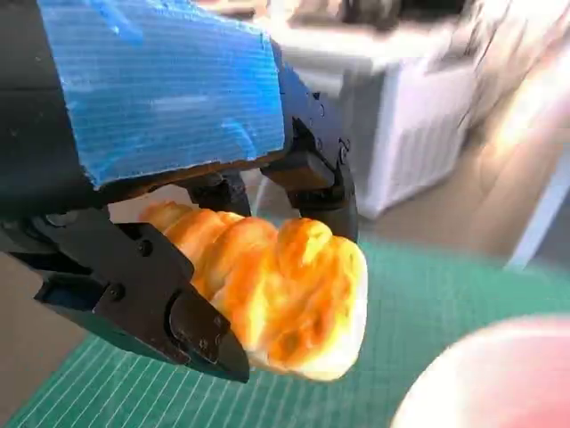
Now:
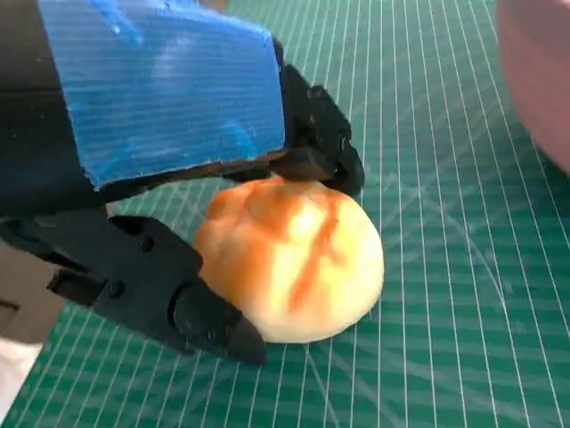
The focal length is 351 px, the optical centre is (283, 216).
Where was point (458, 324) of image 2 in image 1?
out of view
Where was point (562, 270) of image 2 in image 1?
out of view
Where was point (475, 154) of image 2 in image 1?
out of view
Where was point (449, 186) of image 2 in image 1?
out of view
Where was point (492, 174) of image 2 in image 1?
out of view
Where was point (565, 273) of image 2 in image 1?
out of view
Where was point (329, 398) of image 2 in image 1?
out of view
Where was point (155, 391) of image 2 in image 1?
out of view
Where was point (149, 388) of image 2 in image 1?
out of view
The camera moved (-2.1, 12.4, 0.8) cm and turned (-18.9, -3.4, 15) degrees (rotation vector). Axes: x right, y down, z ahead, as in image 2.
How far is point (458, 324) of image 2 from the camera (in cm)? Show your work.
Match in image 1: out of view, so can't triangulate
Depth by eye ≈ 13.2 cm
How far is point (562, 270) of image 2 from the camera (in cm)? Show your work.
Match in image 1: out of view, so can't triangulate
Depth by eye ≈ 13.5 cm
